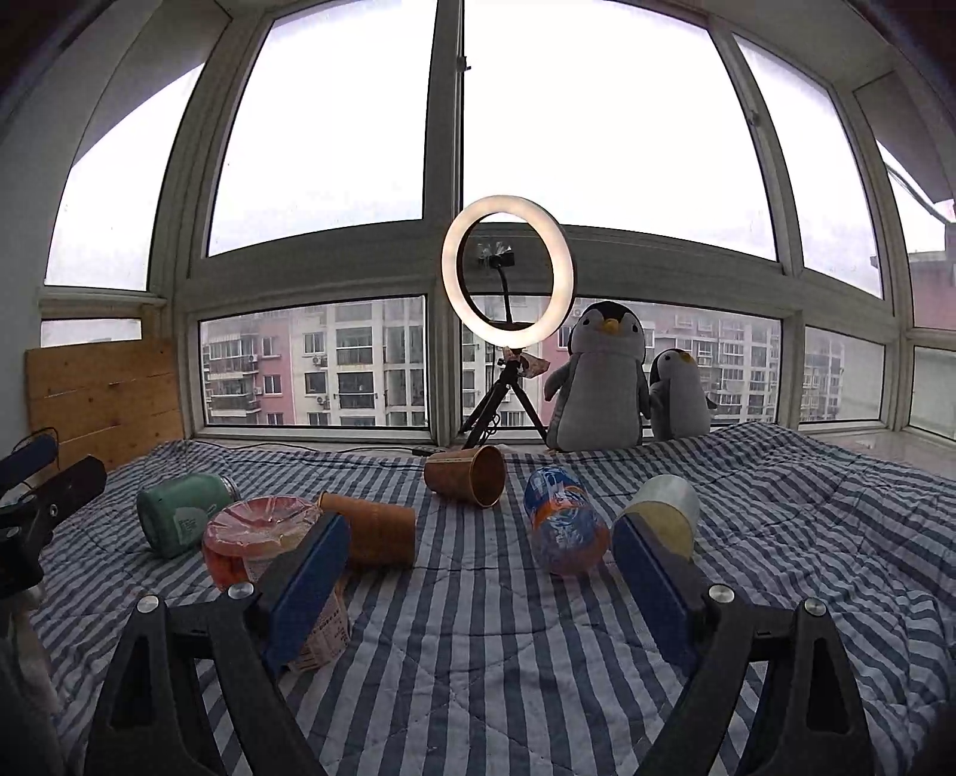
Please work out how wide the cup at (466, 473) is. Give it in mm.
61 millimetres
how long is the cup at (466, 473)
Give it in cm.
10.0 centimetres
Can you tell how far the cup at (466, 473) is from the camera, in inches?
16.3 inches
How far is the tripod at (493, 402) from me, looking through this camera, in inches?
25.0 inches
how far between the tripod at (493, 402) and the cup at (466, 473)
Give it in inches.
9.5 inches
